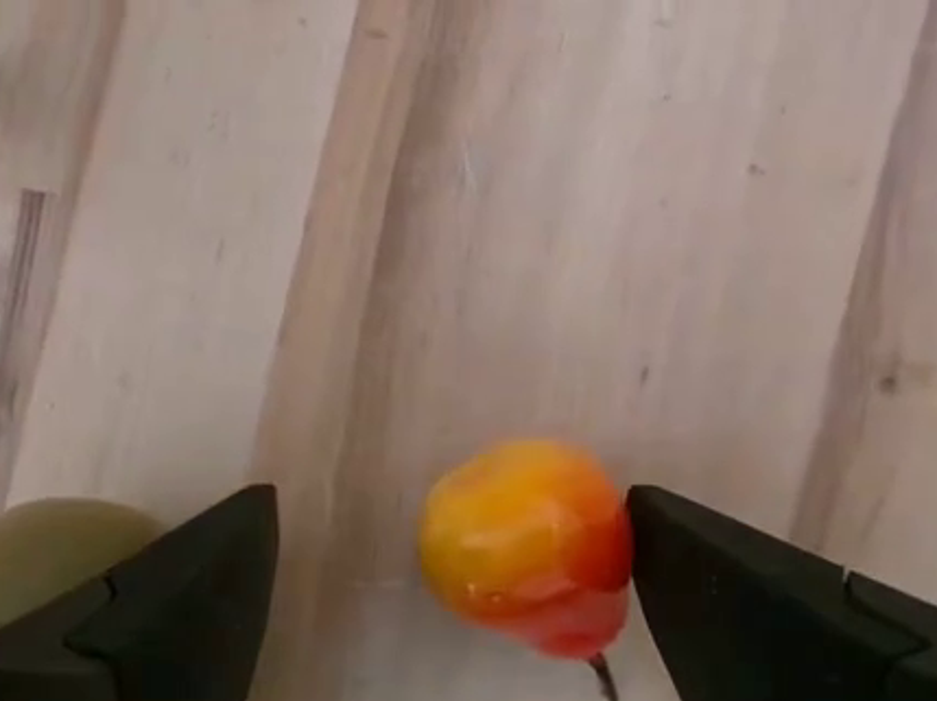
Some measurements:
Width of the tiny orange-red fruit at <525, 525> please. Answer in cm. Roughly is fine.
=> 3
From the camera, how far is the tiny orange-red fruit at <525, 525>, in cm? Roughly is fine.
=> 10
